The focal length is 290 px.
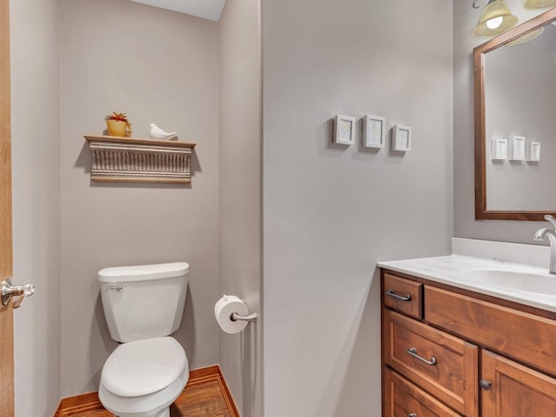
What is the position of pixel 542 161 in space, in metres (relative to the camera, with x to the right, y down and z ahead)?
(1.22, -0.22, 1.35)

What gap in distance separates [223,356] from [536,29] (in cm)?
243

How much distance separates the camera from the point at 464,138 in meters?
1.60

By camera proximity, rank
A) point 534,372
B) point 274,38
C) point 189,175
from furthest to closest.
1. point 189,175
2. point 274,38
3. point 534,372

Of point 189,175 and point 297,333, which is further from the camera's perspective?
point 189,175

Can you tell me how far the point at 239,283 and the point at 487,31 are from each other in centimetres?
180

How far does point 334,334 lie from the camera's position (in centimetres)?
132

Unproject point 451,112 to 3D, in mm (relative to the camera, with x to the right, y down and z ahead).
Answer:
(976, -537, 1640)

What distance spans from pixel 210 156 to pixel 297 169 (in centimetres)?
99

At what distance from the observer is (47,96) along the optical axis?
4.88ft

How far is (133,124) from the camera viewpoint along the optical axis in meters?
1.88

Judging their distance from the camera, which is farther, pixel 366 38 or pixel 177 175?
pixel 177 175

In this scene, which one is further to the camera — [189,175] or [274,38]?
[189,175]

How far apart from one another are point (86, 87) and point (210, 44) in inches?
33.5

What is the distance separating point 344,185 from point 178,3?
64.2 inches

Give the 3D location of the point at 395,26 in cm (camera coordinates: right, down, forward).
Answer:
(59, -91, 147)

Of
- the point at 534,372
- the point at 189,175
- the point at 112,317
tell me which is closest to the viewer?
the point at 534,372

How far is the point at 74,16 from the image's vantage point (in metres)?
1.73

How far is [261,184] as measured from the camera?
120 cm

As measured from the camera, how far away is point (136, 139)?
5.81ft

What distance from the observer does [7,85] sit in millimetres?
821

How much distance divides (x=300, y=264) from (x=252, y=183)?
0.42 m

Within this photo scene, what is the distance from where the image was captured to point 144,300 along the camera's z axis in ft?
5.59
